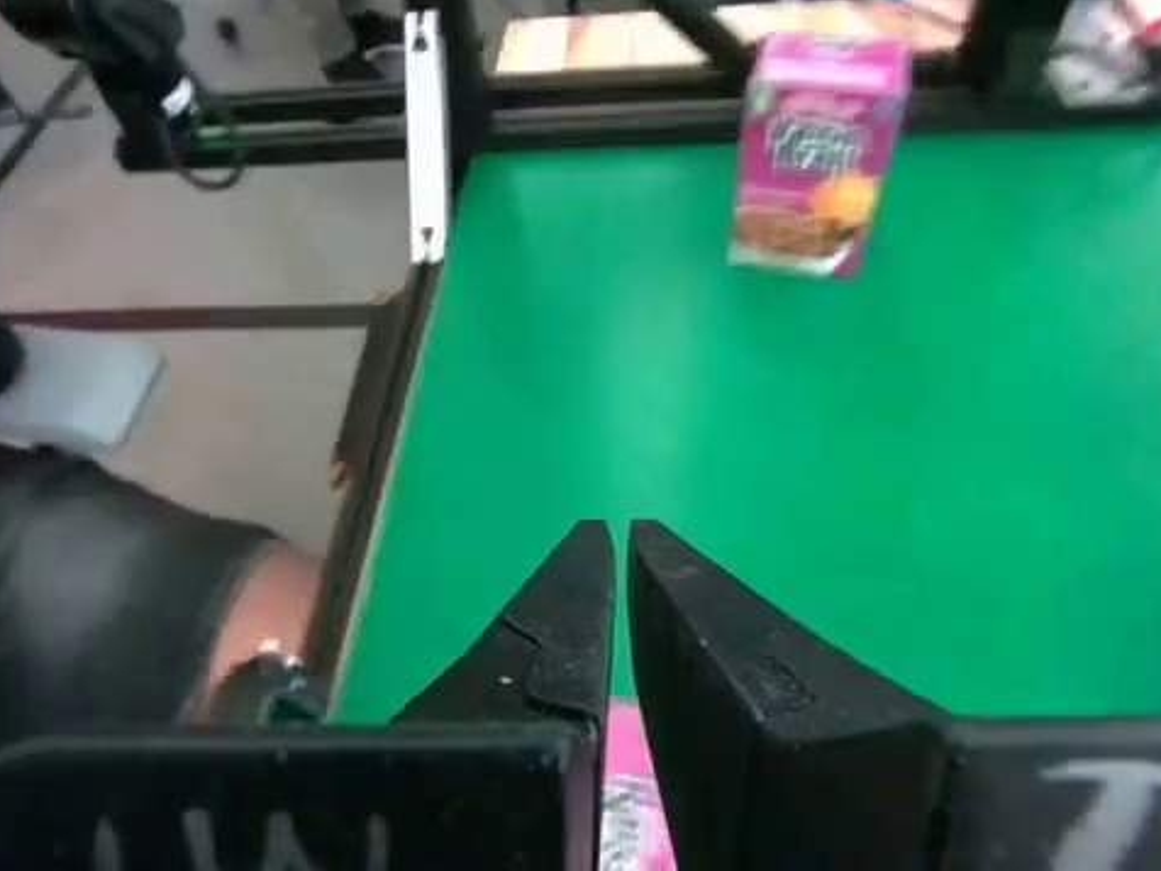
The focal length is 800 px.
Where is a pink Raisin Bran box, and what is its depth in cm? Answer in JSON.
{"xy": [830, 81], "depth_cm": 37.2}
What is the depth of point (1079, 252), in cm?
45.2
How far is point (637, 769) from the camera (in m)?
0.318
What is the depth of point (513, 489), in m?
0.404
